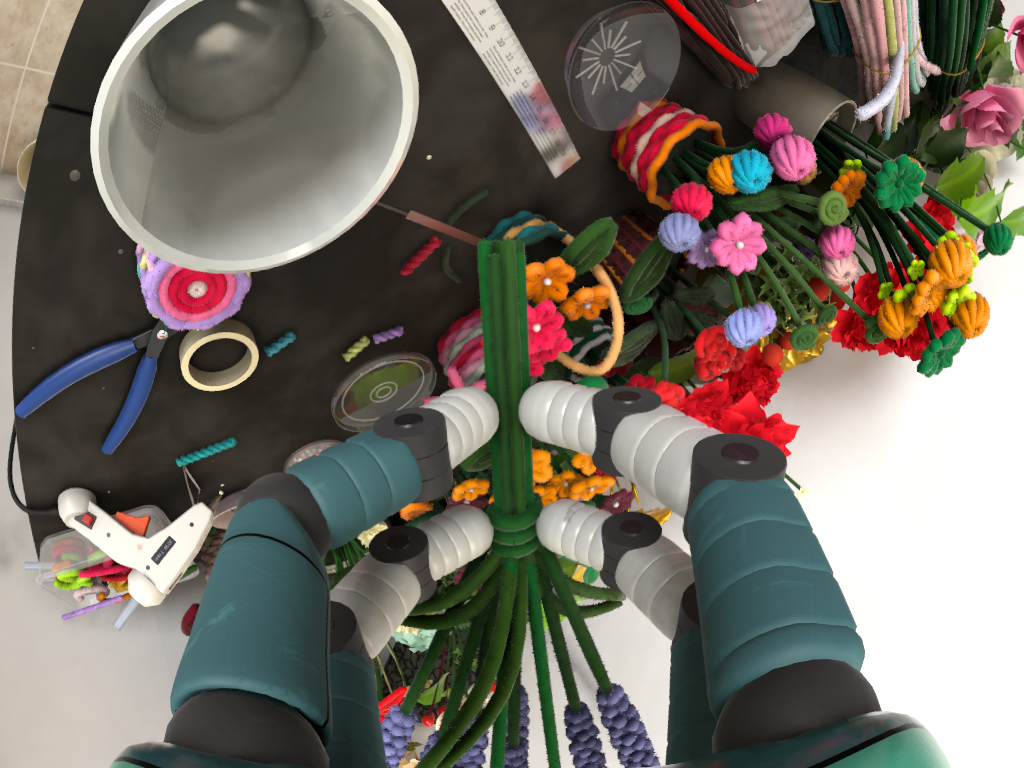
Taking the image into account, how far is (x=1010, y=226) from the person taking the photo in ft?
0.82

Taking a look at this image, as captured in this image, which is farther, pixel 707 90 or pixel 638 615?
pixel 638 615

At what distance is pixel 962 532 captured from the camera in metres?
0.37

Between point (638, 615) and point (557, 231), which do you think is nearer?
point (557, 231)

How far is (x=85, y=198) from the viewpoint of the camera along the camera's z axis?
0.14 metres

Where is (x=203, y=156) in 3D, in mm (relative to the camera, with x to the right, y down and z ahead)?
(-106, -78, 131)

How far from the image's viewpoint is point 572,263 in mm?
276

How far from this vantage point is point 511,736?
150 millimetres

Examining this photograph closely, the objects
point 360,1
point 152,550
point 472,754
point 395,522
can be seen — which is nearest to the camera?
point 360,1

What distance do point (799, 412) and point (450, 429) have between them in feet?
1.77

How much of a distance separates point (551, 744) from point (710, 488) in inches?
4.97

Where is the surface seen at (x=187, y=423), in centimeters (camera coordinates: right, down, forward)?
(-20.9, 2.5, 26.6)

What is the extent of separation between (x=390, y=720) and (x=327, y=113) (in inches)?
8.18

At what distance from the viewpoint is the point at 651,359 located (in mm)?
385

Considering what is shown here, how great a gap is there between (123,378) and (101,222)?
0.10m

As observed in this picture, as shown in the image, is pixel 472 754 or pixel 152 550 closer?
pixel 472 754

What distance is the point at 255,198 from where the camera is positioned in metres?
0.12

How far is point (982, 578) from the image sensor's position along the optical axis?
34.5 cm

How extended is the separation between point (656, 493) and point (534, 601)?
6.8 centimetres

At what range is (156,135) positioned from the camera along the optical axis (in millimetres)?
113

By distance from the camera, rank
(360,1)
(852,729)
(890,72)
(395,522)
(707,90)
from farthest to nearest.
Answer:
(395,522) → (707,90) → (890,72) → (360,1) → (852,729)

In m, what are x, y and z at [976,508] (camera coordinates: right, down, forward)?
(0.531, 0.142, 0.363)

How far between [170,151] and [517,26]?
0.16 m
